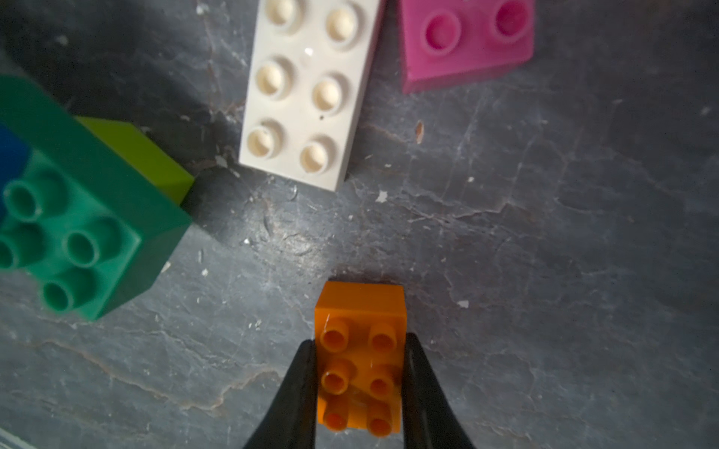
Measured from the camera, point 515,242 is 9 cm away.
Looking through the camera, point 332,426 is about 9 cm away.
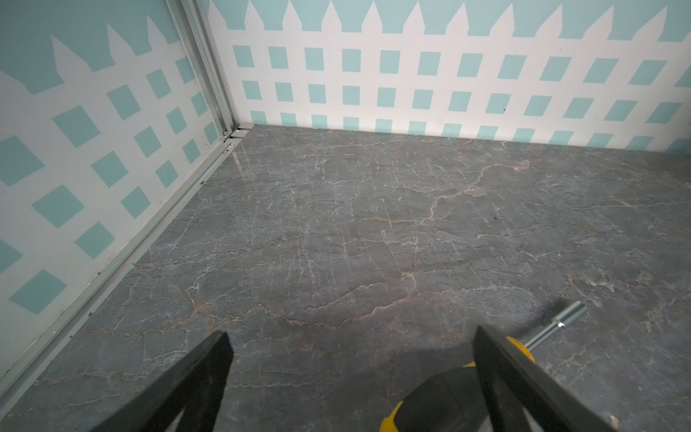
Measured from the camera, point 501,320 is 20 cm away.
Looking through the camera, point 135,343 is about 19 cm away.
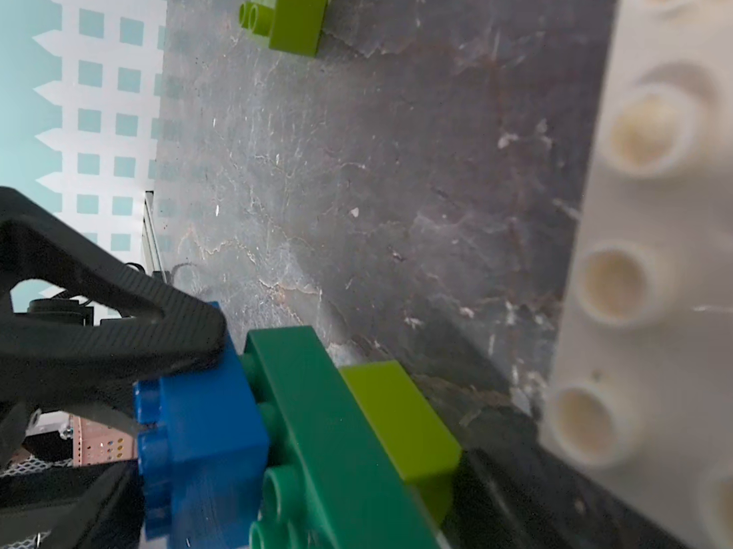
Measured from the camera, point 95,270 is 11 cm away.
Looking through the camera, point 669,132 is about 5 cm away.
